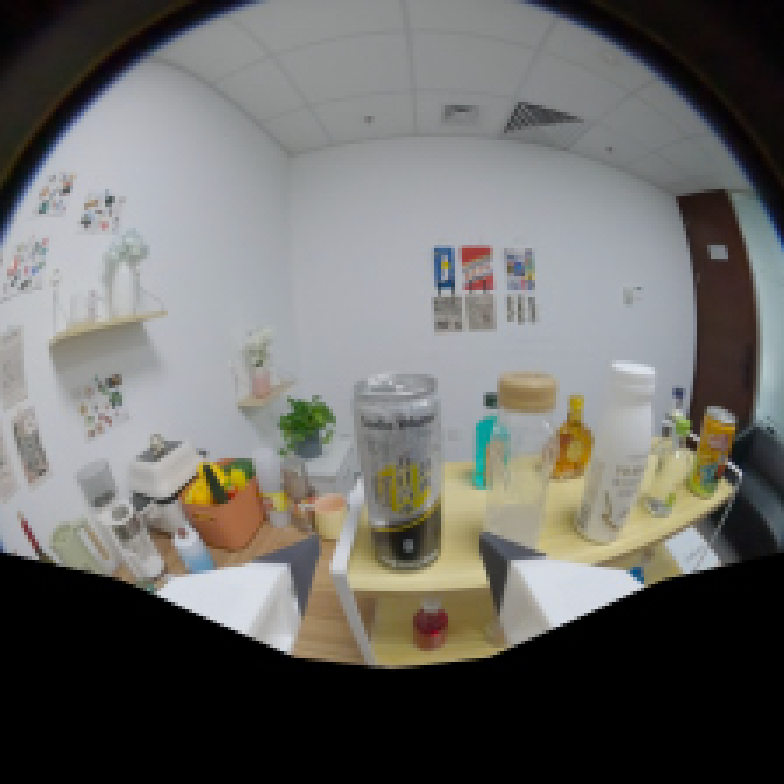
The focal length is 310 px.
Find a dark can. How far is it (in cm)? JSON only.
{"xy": [397, 418], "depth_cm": 16.7}
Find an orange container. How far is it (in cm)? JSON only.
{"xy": [232, 526], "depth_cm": 59.3}
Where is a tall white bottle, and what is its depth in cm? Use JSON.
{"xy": [617, 460], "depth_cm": 17.4}
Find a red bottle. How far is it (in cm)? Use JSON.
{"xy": [432, 621], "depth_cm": 24.6}
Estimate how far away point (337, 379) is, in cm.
207.0
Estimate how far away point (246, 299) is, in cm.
135.6
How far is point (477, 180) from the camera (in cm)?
161.6
